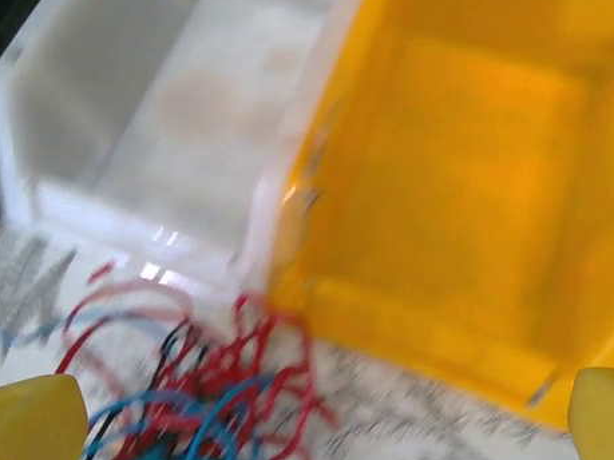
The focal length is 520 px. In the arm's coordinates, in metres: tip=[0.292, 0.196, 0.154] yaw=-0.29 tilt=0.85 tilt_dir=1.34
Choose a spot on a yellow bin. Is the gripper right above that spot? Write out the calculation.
Yellow bin: pixel (491, 161)
Going straight down, the gripper lands at: (346, 412)
Offset right in the picture ~ 0.073 m
Offset up in the picture ~ 0.111 m
Picture right, in the arm's axes = (cos(yaw), sin(yaw)) = (cos(-0.29), sin(-0.29)) = (0.958, -0.286)
Picture up, in the arm's axes = (-sin(yaw), cos(yaw)) = (0.286, 0.958)
Move = offset right * picture right + offset up * picture up = 0.073 * (0.958, -0.286) + 0.111 * (0.286, 0.958) = (0.102, 0.085) m
Goal = tip + move = (0.292, 0.196) + (0.102, 0.085) = (0.394, 0.281) m
Distance to move = sqrt(0.102**2 + 0.085**2) = 0.133 m
Lined up (within 0.02 m)? 0.133 >= 0.02, so no
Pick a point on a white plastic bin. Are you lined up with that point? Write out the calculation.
White plastic bin: pixel (139, 94)
Going straight down, the gripper lands at: (346, 412)
Offset right in the picture ~ -0.103 m
Offset up in the picture ~ 0.156 m
Picture right, in the arm's axes = (cos(yaw), sin(yaw)) = (cos(-0.29), sin(-0.29)) = (0.958, -0.286)
Picture up, in the arm's axes = (-sin(yaw), cos(yaw)) = (0.286, 0.958)
Move = offset right * picture right + offset up * picture up = -0.103 * (0.958, -0.286) + 0.156 * (0.286, 0.958) = (-0.054, 0.179) m
Goal = tip + move = (0.292, 0.196) + (-0.054, 0.179) = (0.238, 0.375) m
Distance to move = sqrt((-0.054)**2 + 0.179**2) = 0.187 m
Lined up (within 0.02 m)? 0.187 >= 0.02, so no
